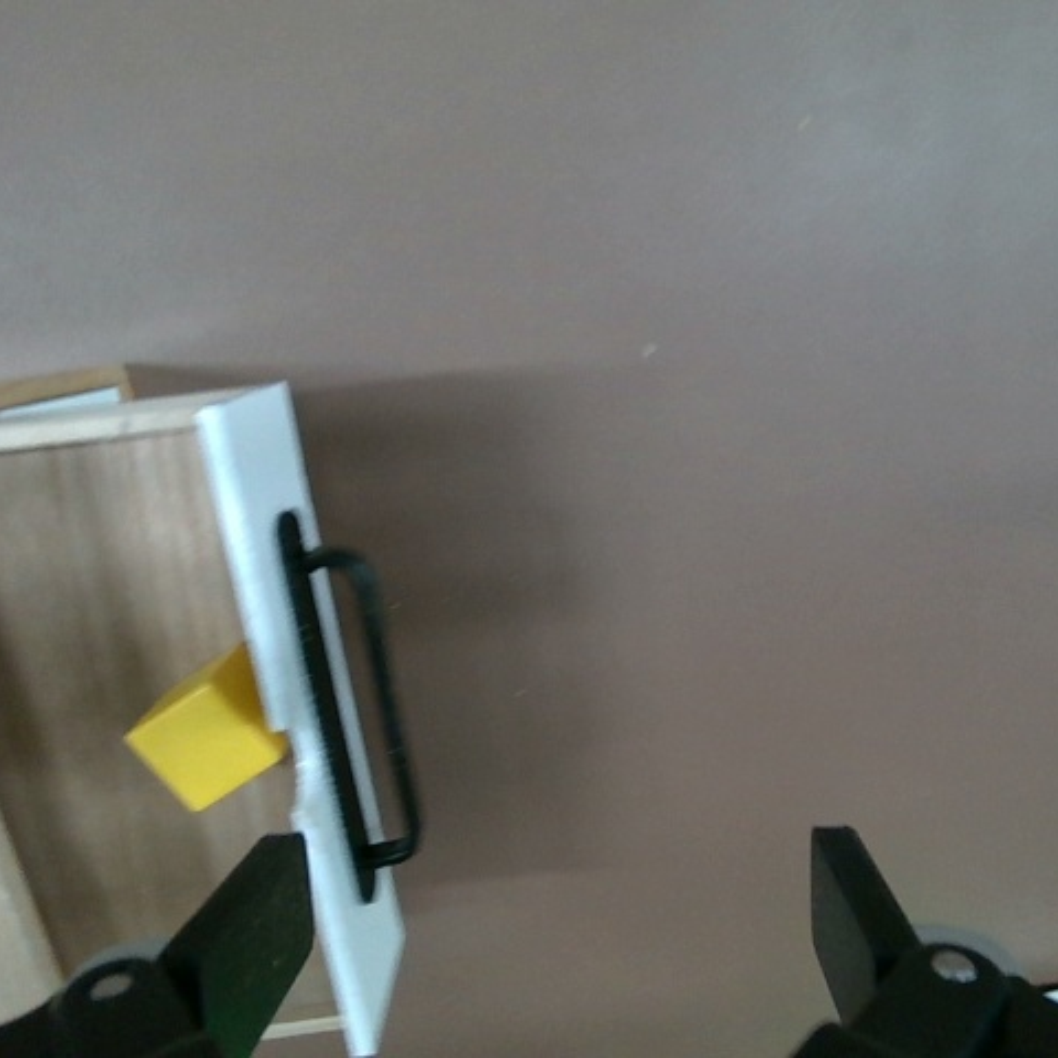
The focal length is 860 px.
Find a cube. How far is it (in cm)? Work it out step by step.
Pixel: (208, 730)
Opposite edges: (178, 683), (245, 784)
Span in the image = sqrt((245 - 178)^2 + (784 - 683)^2) = 121 px
True span ≈ 5.7 cm
Depth = focal length * true span / span in the image = 860 * 5.7 / 121 = 40.5 cm
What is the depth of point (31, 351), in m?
0.506
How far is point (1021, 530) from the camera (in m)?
0.541
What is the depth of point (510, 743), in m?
0.584
